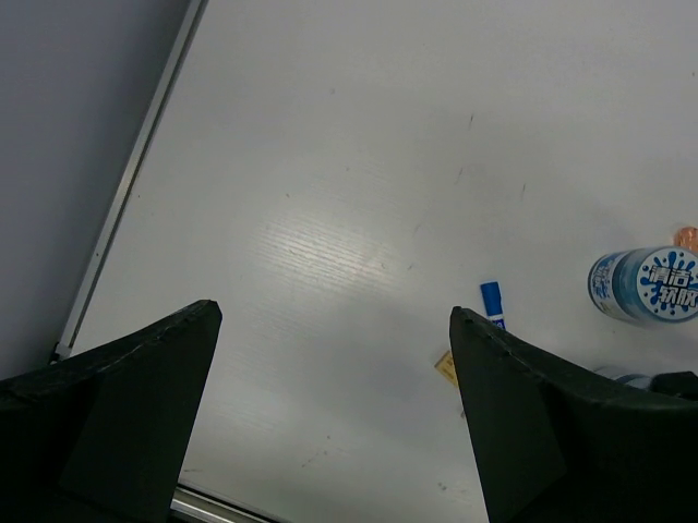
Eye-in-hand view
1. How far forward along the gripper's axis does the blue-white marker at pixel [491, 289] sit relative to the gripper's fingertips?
~16 cm.
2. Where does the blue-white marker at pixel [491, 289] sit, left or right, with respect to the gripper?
Right.
